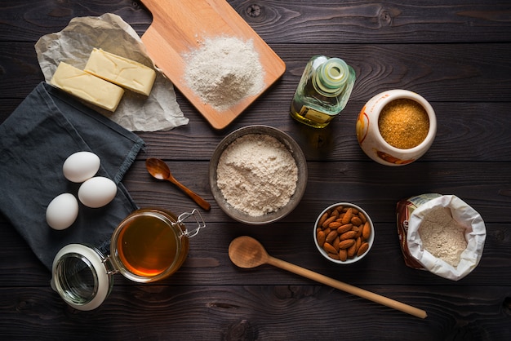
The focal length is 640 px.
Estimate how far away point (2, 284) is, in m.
0.970
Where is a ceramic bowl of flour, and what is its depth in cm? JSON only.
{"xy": [258, 174], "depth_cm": 92.4}
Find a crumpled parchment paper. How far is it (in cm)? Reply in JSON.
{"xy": [122, 46], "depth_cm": 97.8}
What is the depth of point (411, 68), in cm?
99.8
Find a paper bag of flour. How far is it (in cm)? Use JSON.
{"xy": [440, 234], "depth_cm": 94.3}
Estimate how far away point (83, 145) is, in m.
0.962
